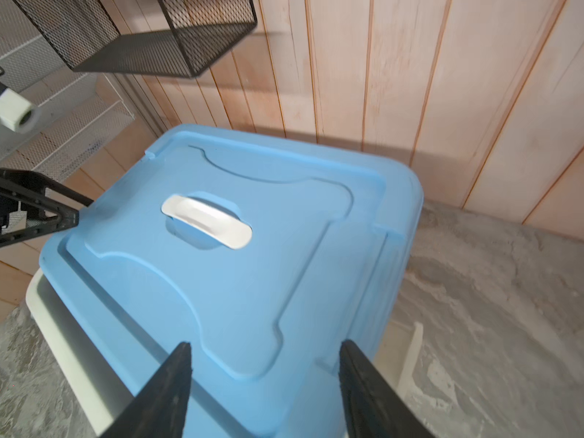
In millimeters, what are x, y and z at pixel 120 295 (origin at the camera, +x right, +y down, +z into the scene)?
(-148, 62, 197)

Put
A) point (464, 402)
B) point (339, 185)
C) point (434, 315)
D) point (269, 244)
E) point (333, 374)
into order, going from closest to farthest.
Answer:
1. point (333, 374)
2. point (269, 244)
3. point (339, 185)
4. point (464, 402)
5. point (434, 315)

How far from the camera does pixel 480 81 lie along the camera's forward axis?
0.268 meters

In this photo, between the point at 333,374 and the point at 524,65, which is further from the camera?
the point at 524,65

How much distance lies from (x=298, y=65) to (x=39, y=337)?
24.36 inches

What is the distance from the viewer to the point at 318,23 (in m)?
0.295

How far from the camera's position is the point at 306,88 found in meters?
0.364

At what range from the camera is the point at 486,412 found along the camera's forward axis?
0.260 metres

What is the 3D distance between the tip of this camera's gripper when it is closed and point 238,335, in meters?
0.080

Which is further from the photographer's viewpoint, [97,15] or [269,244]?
[97,15]

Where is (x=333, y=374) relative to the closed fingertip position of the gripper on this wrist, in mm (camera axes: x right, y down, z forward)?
(35, 36, 53)

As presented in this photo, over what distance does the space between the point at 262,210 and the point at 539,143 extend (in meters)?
0.296

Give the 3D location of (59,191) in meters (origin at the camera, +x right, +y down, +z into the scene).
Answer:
(-0.292, -0.032, 0.275)

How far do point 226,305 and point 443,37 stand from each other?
1.011 ft

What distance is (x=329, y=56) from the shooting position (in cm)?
31.6

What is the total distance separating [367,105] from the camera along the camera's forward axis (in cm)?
34.0

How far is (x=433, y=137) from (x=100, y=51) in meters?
0.531

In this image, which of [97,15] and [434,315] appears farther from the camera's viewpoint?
[97,15]

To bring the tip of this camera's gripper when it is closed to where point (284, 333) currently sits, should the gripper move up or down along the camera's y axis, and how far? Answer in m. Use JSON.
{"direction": "down", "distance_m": 0.022}

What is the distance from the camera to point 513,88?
0.261 meters

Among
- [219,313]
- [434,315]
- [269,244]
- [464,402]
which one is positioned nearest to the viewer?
[219,313]

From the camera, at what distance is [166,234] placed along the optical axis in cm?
22.6

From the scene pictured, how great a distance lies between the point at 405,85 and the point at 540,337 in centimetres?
28.8

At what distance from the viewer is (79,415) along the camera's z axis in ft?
1.041

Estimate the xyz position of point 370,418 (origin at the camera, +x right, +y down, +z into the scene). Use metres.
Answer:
(0.022, 0.053, 0.073)

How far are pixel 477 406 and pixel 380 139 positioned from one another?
0.984 feet

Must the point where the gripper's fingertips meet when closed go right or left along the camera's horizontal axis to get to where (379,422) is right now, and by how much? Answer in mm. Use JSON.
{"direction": "right", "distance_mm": 34}
